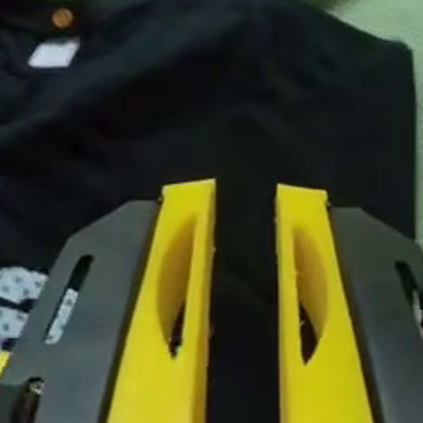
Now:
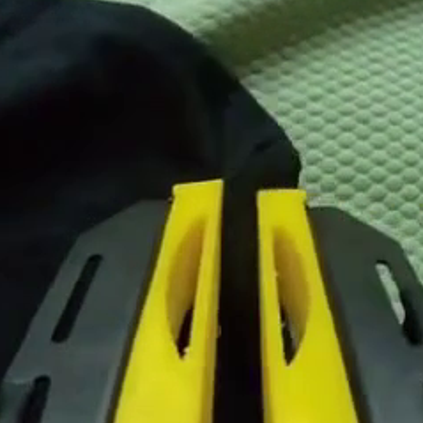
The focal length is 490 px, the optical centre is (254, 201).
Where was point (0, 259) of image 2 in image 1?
[225, 110]
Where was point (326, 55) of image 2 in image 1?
out of view
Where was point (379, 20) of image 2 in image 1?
out of view
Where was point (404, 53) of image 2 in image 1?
out of view
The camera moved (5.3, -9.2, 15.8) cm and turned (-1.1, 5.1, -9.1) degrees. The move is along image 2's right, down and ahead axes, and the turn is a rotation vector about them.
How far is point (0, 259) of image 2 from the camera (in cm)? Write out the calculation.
In image 1: (225, 110)
Lens distortion: too large to triangulate
Estimated depth ≈ 16.2 cm
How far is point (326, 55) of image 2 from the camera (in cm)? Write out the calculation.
In image 1: out of view, so can't triangulate
Estimated depth ≈ 19.9 cm
